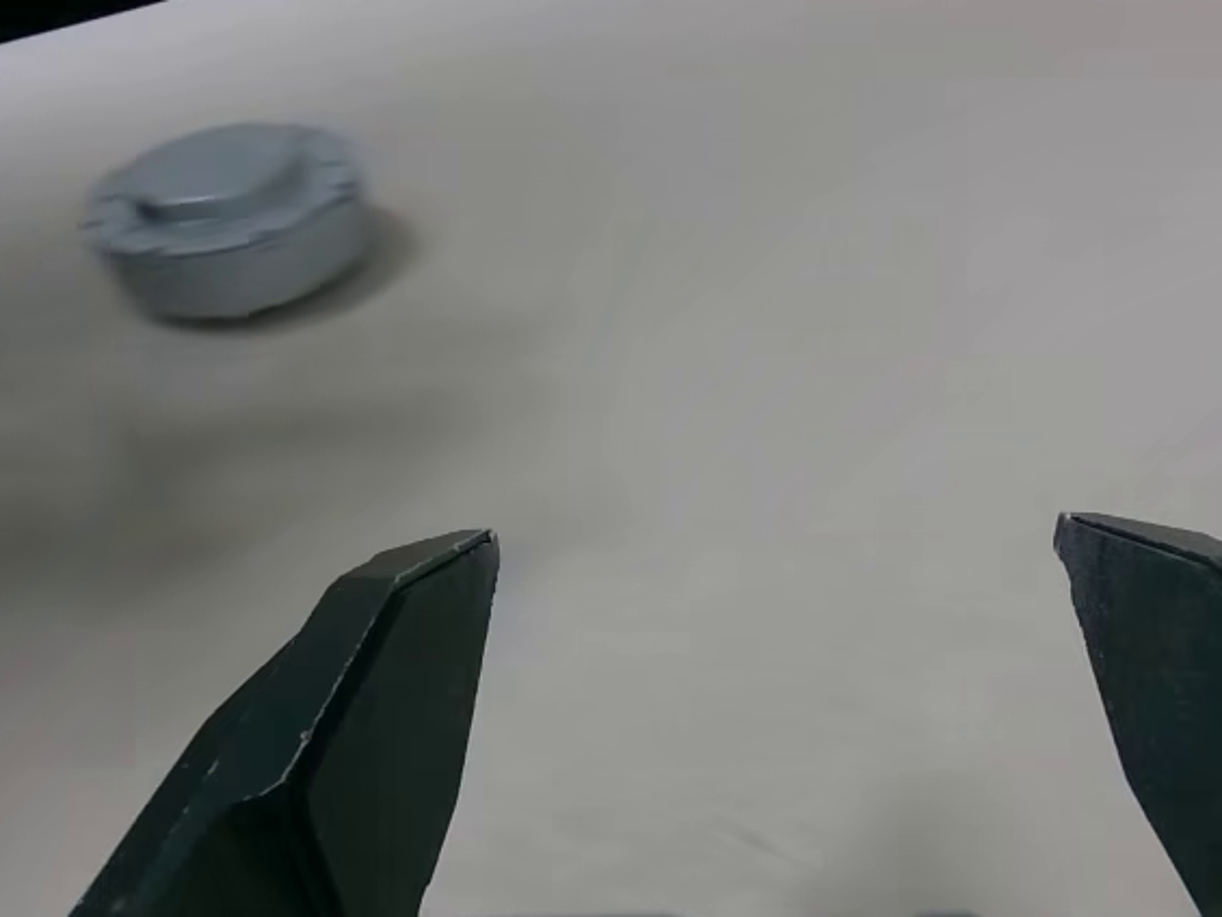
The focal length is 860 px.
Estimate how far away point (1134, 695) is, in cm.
8.7
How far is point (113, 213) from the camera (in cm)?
29.7
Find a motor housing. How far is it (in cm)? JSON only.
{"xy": [226, 219], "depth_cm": 28.7}
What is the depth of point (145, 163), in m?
0.303
